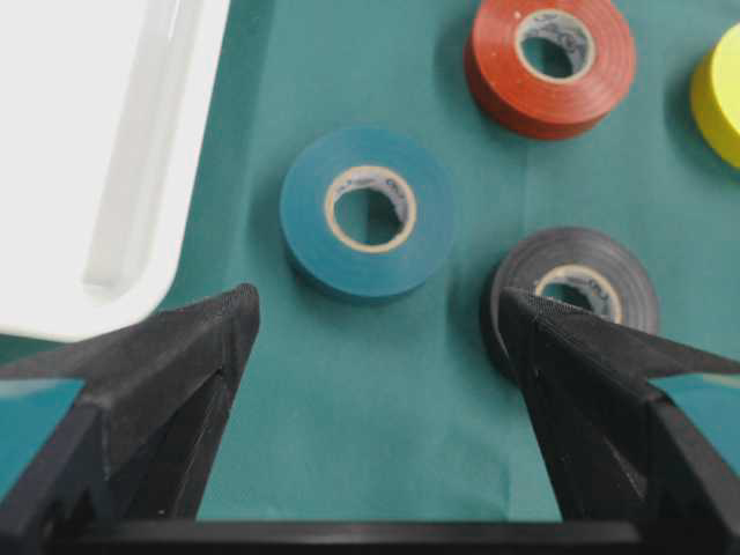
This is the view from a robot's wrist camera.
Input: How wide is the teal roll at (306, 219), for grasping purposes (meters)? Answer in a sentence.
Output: A grasp on the teal roll at (306, 219) requires a jaw opening of about 0.070 meters.
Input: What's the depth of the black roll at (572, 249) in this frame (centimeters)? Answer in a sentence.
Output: The distance between the lens and the black roll at (572, 249) is 29.8 centimeters.
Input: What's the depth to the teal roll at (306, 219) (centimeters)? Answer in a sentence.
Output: The teal roll at (306, 219) has a depth from the camera of 28.9 centimeters.
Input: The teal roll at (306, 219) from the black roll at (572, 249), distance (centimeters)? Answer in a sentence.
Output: In the real scene, the teal roll at (306, 219) and the black roll at (572, 249) are separated by 10.8 centimeters, point to point.
